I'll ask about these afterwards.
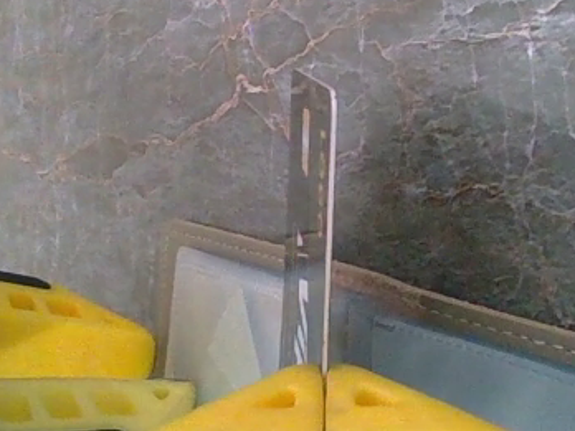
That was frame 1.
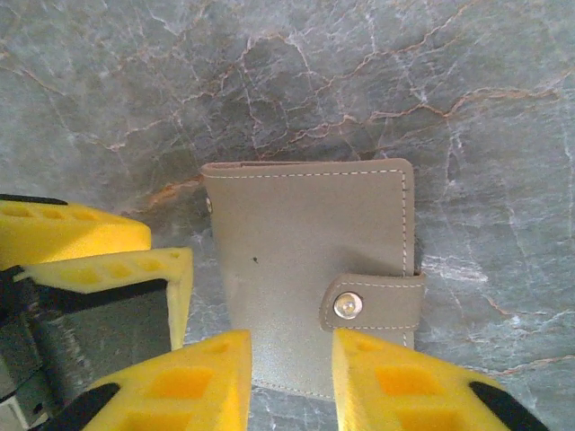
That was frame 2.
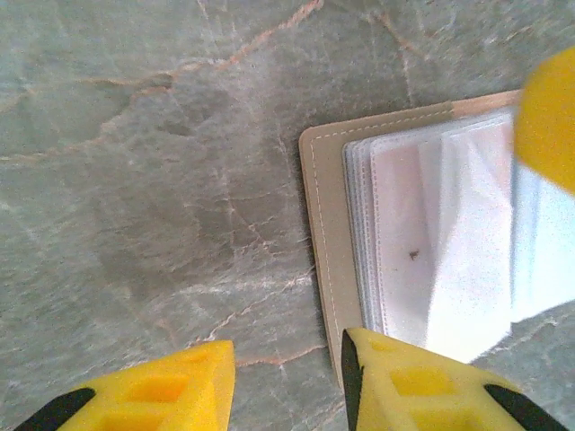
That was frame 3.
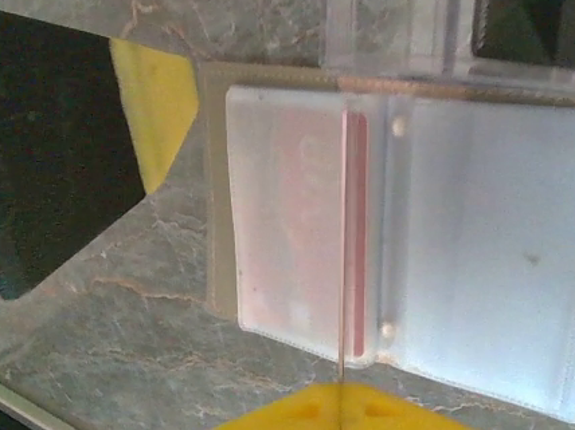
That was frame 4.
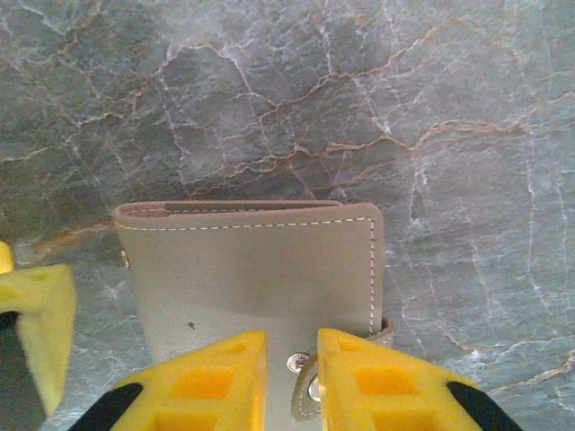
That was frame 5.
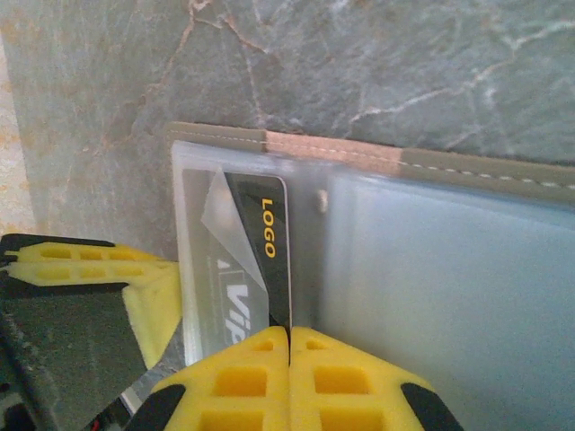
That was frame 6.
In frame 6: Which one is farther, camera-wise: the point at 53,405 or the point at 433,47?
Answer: the point at 53,405
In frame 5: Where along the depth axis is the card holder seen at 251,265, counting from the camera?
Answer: approximately 0.10 meters
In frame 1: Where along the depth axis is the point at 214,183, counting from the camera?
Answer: approximately 0.19 meters
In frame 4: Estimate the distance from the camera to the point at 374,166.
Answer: approximately 0.17 meters
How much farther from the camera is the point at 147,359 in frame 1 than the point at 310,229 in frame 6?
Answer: 0.11 meters
